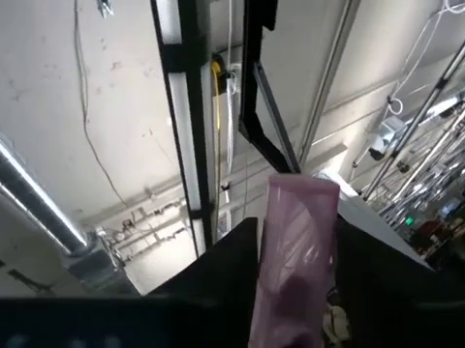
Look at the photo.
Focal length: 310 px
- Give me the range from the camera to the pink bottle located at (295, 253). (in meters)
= 0.096
